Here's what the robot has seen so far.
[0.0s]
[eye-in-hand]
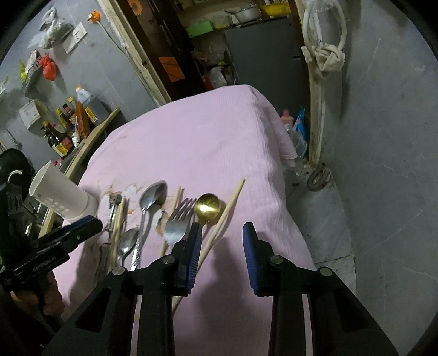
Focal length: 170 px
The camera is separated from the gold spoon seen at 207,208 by 0.163 metres.
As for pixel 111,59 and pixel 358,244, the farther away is pixel 358,244.
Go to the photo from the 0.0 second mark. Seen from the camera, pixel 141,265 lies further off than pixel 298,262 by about 0.027 metres.
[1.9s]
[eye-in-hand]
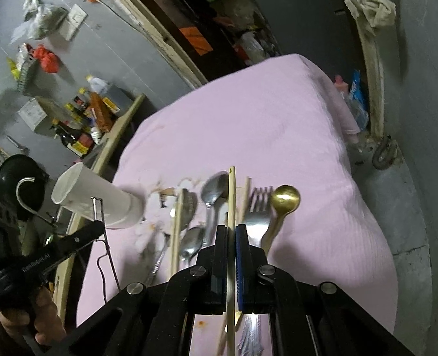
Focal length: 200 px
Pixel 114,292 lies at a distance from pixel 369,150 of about 1.172 metres.
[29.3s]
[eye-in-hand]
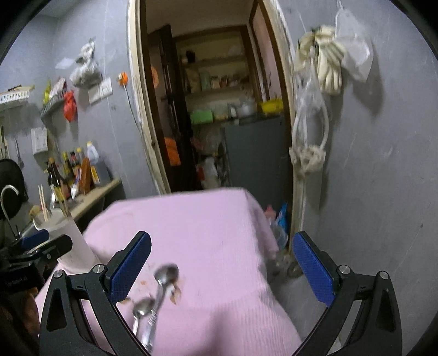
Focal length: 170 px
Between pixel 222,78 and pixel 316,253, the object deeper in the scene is pixel 222,78.
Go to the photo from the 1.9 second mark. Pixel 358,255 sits 0.127 metres from the camera.
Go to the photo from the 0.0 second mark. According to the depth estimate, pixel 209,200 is 0.166 metres from the camera.
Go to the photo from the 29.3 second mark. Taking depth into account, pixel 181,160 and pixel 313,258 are 1.569 metres apart.
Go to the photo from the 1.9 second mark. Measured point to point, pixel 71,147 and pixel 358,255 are 1.138 metres apart.
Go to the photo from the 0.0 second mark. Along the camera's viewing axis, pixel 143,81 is 0.591 metres out.
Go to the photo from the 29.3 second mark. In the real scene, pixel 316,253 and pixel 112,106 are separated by 0.939 metres, point to point.
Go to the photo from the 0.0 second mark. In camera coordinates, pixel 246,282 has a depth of 0.121 metres.
